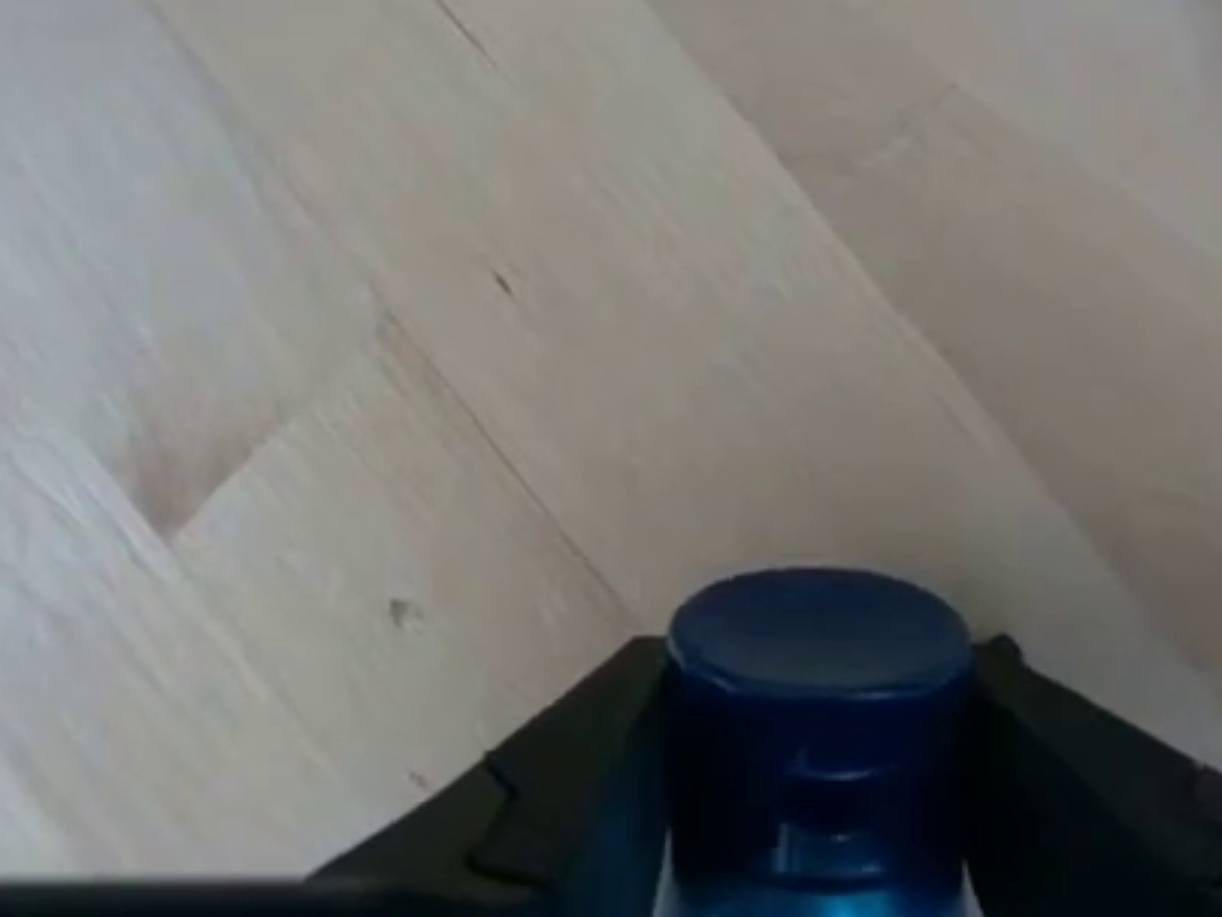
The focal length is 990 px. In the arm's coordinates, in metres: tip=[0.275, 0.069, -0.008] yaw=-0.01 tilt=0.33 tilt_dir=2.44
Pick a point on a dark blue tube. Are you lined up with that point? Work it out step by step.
Dark blue tube: pixel (821, 655)
Where the gripper would land: (818, 683)
Gap right in the picture ≈ 0.003 m
Gap up in the picture ≈ 0.008 m
Picture right, in the arm's axes = (cos(yaw), sin(yaw)) = (cos(-0.01), sin(-0.01)) = (1.000, -0.010)
Picture up, in the arm's axes = (-sin(yaw), cos(yaw)) = (0.010, 1.000)
Move = gap right × picture right + gap up × picture up = 0.003 × (1.000, -0.010) + 0.008 × (0.010, 1.000) = (0.003, 0.008) m
New position = tip + move = (0.275, 0.069) + (0.003, 0.008) = (0.278, 0.077) m
Distance to move = √(0.003² + 0.008²) = 0.009 m
Lined up (within 0.02 m)? 0.009 < 0.02, so yes
